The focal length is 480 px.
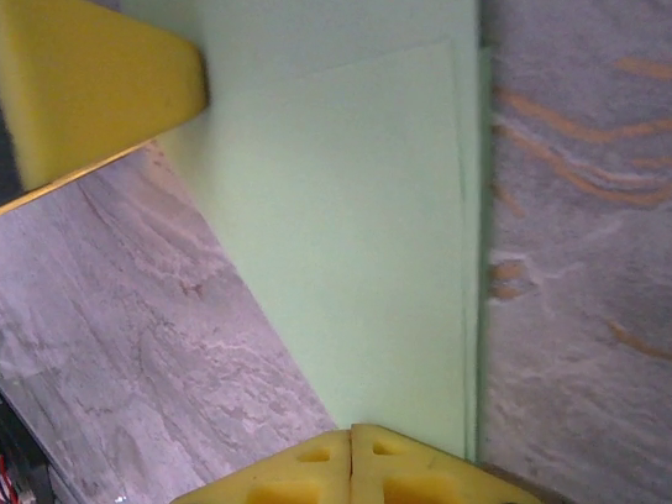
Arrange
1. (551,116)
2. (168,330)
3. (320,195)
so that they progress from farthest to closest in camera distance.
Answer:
(168,330), (320,195), (551,116)

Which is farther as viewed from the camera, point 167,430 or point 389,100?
point 167,430

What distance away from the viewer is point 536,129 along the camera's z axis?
0.203 feet

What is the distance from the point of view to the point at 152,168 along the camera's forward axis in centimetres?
13.1

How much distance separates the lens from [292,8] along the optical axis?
0.280ft

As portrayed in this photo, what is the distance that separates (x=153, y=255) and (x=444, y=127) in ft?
0.333

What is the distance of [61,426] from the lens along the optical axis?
0.267 metres

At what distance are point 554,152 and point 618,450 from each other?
4.1 cm

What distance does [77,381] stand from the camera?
0.737 ft

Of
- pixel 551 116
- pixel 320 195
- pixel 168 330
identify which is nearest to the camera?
pixel 551 116

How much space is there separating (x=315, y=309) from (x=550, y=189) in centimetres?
5.2

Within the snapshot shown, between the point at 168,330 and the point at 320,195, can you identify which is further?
the point at 168,330

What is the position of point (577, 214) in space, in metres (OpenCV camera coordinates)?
(0.031, -0.005, 0.061)

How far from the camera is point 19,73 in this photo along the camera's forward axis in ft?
0.261

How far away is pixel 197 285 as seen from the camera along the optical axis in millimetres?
129

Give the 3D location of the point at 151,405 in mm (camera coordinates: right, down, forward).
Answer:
(-65, 55, 170)

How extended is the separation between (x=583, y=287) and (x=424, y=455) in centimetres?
3.7

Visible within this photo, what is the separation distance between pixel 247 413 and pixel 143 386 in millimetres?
63

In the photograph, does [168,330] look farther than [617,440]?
Yes

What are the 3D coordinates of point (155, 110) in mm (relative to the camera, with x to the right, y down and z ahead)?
(-36, -28, 97)

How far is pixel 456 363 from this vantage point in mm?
77

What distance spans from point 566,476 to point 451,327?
27 millimetres

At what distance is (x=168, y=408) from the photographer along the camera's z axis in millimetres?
160
